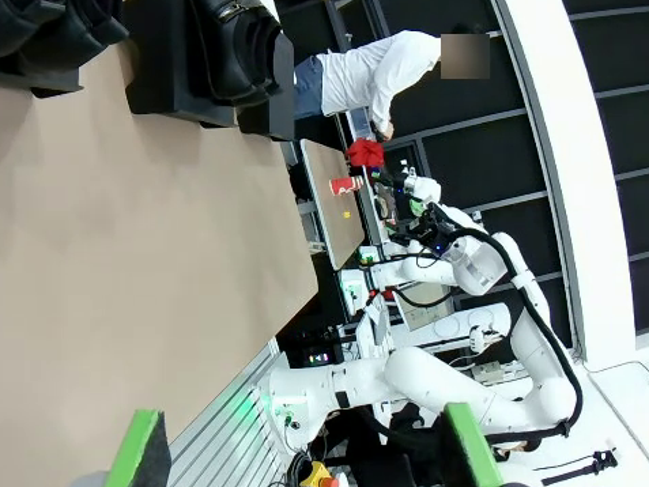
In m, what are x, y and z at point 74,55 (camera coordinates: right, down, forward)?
(-0.170, -0.133, 0.294)

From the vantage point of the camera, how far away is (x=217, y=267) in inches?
28.76

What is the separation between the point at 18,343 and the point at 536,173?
4258mm

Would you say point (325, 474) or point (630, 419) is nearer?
point (325, 474)

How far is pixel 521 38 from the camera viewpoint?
3.622m

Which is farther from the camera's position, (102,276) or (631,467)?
(631,467)

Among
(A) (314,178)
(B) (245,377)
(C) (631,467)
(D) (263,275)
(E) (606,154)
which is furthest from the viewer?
(E) (606,154)

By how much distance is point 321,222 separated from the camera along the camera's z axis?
2092 mm

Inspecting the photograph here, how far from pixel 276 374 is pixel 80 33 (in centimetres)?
99.1

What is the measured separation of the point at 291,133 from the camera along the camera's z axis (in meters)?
1.156

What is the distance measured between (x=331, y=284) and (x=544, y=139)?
267.8 cm

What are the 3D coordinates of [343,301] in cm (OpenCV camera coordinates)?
(8.3, 24.8, 211.7)

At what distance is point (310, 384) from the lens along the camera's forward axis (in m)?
1.123

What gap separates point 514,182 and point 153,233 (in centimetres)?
398.3

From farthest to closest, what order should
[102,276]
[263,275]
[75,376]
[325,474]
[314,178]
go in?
[314,178]
[325,474]
[263,275]
[102,276]
[75,376]

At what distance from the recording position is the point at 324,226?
2.103m

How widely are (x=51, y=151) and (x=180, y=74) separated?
0.224 metres

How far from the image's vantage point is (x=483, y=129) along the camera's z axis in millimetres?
4052

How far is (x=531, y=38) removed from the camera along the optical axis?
11.827 feet

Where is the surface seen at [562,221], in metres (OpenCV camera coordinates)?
(2.000, -0.214, 3.827)

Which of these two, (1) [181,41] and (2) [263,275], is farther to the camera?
(2) [263,275]

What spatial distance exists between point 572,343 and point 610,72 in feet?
7.887

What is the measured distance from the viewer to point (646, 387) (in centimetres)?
322.0
